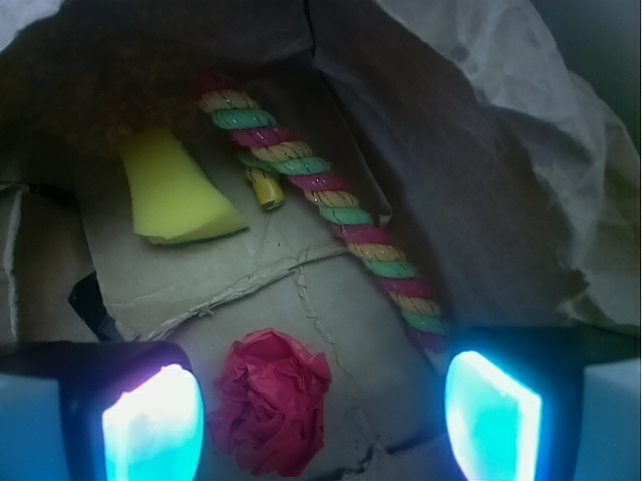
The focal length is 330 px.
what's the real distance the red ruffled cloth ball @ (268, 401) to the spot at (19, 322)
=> about 4.1 in
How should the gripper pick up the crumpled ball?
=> Close on it gently from both sides so it isn't crushed any flatter.
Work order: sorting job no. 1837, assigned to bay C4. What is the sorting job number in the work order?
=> The sorting job number is 1837.
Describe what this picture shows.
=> Between two brightly lit gripper fingers, a striped twisted stick, a yellow wedge, a small yellow piece and a crumpled red ball lie on brown cardboard with crumpled paper around them.
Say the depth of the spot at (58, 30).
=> about 4.3 in
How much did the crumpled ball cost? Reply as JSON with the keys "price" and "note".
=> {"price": null, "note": "The price can't be told from the photo."}
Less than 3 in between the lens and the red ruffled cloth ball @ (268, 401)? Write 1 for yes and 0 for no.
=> 0
